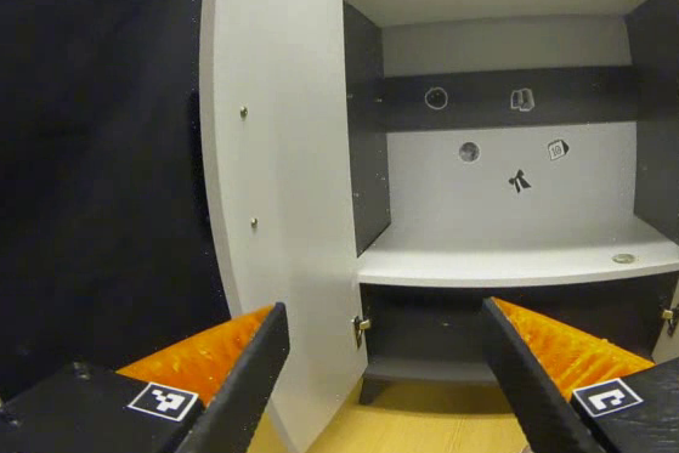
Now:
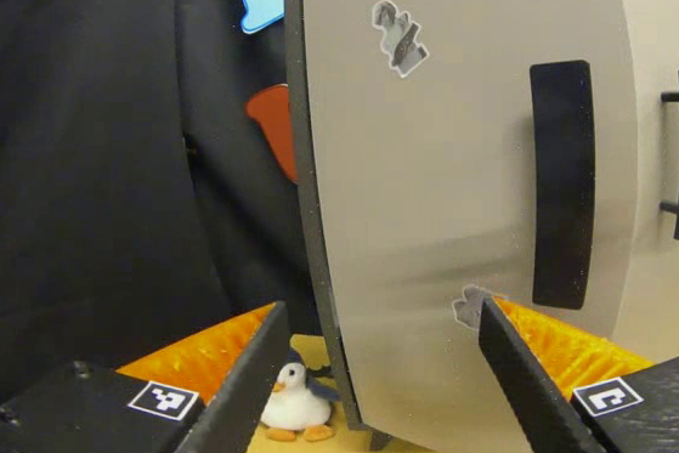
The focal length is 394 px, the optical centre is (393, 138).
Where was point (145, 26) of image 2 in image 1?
hidden
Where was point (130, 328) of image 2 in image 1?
[188, 289]
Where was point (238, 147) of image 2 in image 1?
hidden
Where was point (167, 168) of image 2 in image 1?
hidden
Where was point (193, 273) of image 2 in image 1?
hidden
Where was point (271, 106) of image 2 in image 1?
hidden
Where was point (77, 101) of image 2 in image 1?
[157, 98]
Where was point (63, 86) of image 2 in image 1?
[145, 86]
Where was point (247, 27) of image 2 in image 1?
hidden
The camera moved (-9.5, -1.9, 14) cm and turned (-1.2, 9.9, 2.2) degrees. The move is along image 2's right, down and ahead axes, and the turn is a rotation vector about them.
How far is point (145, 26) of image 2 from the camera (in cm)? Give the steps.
Match in image 1: hidden, so can't triangulate
Estimated depth ≈ 78.9 cm
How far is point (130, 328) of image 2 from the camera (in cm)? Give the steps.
Match in image 1: (188, 289)
Lens distortion: too large to triangulate
Estimated depth ≈ 65.2 cm
